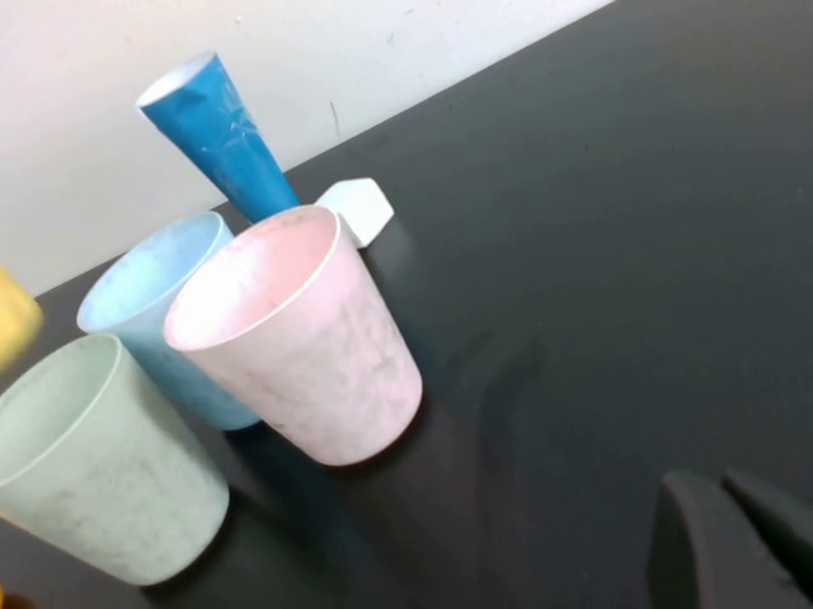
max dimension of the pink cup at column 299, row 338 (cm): 8.9
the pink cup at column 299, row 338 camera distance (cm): 22.3
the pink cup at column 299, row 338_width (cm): 5.7
